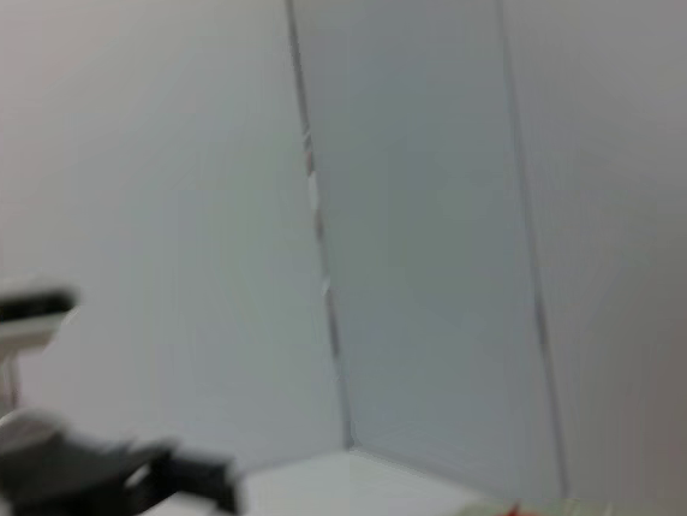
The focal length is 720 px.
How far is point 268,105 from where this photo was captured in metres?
1.034

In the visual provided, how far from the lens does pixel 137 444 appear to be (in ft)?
3.013

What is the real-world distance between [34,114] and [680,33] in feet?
2.338

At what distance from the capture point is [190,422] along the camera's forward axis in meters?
0.950

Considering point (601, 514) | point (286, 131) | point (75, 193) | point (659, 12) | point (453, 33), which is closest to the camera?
point (659, 12)

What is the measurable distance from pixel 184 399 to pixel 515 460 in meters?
0.439

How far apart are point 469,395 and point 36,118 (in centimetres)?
60.2

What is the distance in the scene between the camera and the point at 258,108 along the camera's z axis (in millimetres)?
1028

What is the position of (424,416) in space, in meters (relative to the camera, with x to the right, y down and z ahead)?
(0.094, 0.185, 0.848)

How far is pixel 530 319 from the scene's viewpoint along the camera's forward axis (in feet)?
2.221

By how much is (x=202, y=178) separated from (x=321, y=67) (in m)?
0.217

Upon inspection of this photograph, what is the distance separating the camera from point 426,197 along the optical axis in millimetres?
796

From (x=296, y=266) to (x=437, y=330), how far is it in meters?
0.295

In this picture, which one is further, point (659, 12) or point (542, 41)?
point (542, 41)

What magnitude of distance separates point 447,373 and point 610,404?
0.222 m

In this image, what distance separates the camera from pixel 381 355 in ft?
3.000

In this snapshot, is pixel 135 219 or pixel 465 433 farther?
pixel 135 219

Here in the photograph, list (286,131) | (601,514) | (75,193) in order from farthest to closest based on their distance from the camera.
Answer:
(286,131), (75,193), (601,514)

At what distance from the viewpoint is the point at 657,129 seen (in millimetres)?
541

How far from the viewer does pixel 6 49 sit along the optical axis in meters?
0.876

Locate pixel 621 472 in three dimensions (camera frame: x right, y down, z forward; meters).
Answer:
(0.231, 0.177, 0.607)

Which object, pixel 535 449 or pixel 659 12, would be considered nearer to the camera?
pixel 659 12

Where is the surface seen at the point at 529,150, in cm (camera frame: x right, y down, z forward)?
(16.8, -9.7, 65.6)
